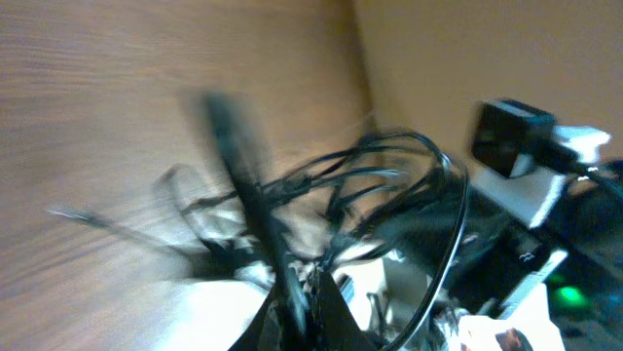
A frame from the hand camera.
Input: The spot at pixel <109, 202> nearer to the lens than the spot at pixel <567, 115>? True or false?
Output: true
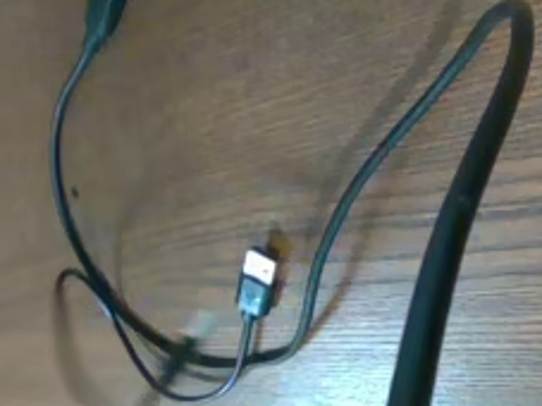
Input: The spot at pixel <65, 20> nearer to the lens than the spot at pixel <390, 10>? True or false?
Output: false
